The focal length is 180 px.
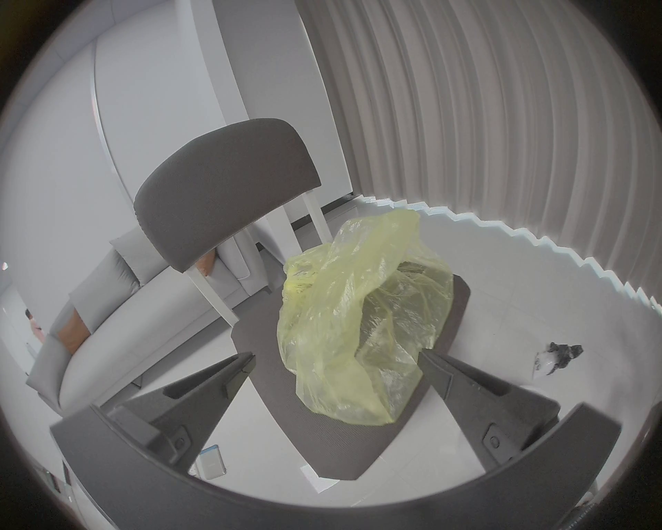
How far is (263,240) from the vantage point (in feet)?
4.282

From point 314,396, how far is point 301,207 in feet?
5.732

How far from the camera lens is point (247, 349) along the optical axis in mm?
301

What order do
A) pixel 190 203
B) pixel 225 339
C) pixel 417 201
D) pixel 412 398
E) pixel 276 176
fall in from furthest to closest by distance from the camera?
pixel 417 201 > pixel 225 339 > pixel 276 176 > pixel 190 203 > pixel 412 398

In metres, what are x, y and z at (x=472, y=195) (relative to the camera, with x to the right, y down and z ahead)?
(1.055, -0.523, 1.058)

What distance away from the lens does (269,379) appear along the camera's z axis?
24.2 centimetres

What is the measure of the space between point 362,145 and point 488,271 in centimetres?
153.6

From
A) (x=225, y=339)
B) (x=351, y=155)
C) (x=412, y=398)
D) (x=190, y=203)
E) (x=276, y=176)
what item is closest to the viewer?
(x=412, y=398)

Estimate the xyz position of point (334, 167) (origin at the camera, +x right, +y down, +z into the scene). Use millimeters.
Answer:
(46, -1059, 1785)

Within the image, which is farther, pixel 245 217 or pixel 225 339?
pixel 225 339

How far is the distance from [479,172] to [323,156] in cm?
141.4

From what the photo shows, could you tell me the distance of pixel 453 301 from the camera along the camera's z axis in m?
0.254

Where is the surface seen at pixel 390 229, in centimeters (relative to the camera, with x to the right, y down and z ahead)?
(6.6, -4.0, 18.8)

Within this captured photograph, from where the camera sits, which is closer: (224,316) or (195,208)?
(195,208)

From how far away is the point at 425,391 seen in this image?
183 millimetres

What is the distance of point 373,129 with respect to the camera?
1340 mm

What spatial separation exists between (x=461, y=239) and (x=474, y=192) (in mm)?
410

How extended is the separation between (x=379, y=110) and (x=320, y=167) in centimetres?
78.4

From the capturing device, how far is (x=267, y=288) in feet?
3.424

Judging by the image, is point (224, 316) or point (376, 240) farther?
point (224, 316)

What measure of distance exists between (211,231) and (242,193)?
93 mm

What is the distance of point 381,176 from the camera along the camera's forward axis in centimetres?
160.3

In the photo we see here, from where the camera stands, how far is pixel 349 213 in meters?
1.790
